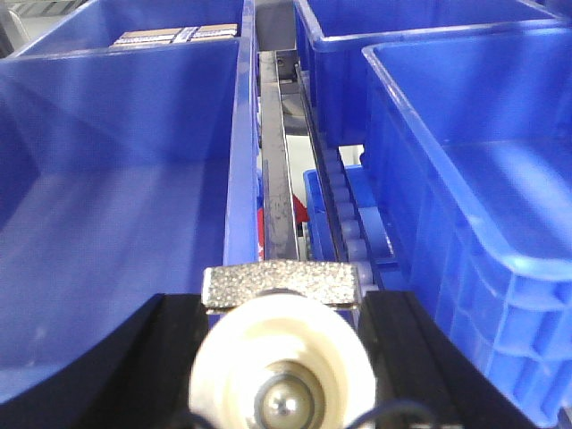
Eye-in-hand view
Query: Does point [478, 15] lie beyond 41 inches of the camera? Reply YES or NO.
Result: NO
Query: Is the gap between the camera and point [415, 266] smaller than 25 inches? Reply YES or NO.
Result: YES
Query: Let me check the distance from point [349, 272] to point [178, 122]. Tell me briefly.
Result: The segment joining point [349, 272] and point [178, 122] has a length of 20.9 inches.
Query: Tell me the distance from the viewpoint to point [315, 145]. Tell me briefly.
Result: The range from the camera to point [315, 145] is 26.5 inches.
Query: From the camera, how far is point [386, 294]? Tell me briefly.
Result: The range from the camera to point [386, 294] is 4.2 inches.
Query: Would point [349, 272] be farther from the viewpoint than point [403, 154]? Reply YES or NO.
Result: NO
Query: How far back from the lens is point [178, 122]? Tell me briefly.
Result: The camera is separated from point [178, 122] by 24.0 inches.
Query: What's the distance between point [386, 294] and point [415, 266]? Tell me briefly.
Result: The vector from point [386, 294] to point [415, 266] has a length of 13.5 inches.
